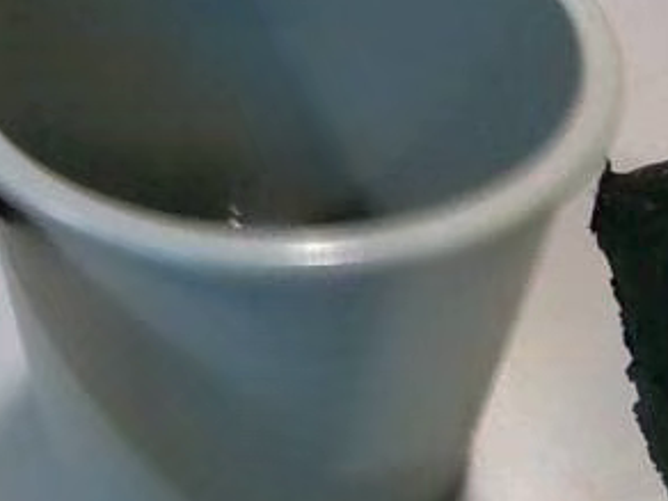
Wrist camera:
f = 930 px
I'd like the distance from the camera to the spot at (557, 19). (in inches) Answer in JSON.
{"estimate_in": 4.7}
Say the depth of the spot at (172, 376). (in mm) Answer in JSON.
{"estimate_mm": 105}
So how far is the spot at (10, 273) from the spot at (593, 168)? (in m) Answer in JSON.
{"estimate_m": 0.069}
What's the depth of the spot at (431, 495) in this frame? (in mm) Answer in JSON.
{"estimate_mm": 146}
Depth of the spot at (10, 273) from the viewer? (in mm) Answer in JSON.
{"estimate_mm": 109}
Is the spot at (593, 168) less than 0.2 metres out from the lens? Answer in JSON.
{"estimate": true}
